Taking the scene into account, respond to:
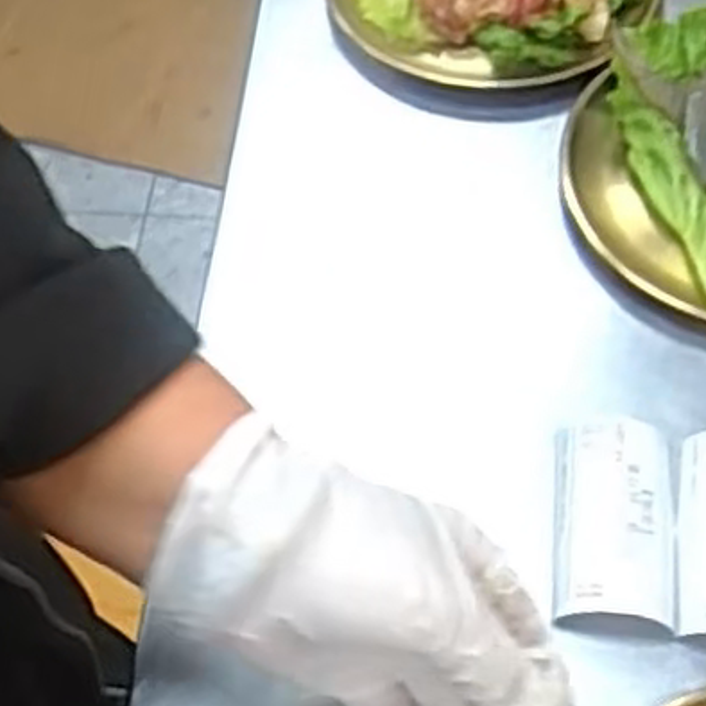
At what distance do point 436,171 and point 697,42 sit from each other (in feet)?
0.496

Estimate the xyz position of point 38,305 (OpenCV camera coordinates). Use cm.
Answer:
(-8.6, -1.3, 33.5)

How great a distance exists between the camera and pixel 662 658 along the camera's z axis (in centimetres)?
43.6

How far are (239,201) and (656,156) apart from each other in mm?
243

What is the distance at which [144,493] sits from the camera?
0.344m

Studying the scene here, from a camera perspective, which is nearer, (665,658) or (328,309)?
(665,658)

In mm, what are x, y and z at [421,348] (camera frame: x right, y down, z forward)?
(37, -3, 655)

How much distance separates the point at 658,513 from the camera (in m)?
0.447

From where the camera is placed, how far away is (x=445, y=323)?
645 mm

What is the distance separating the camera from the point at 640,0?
1.953 feet

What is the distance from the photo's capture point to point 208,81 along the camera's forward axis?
1.623 m

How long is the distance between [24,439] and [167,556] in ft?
0.172

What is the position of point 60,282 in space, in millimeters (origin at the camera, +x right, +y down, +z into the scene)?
(-81, -20, 339)

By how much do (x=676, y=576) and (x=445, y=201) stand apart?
273mm

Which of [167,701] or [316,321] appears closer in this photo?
[167,701]

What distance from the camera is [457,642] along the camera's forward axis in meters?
0.361

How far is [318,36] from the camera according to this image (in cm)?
63.9

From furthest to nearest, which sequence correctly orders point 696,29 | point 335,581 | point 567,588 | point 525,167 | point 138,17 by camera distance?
point 138,17
point 525,167
point 696,29
point 567,588
point 335,581

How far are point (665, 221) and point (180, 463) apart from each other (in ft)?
0.887

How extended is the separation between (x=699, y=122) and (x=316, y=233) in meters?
0.220

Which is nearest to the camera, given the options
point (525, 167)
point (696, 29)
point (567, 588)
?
point (567, 588)

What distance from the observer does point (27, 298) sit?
0.335 m

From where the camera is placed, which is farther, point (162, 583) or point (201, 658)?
point (201, 658)
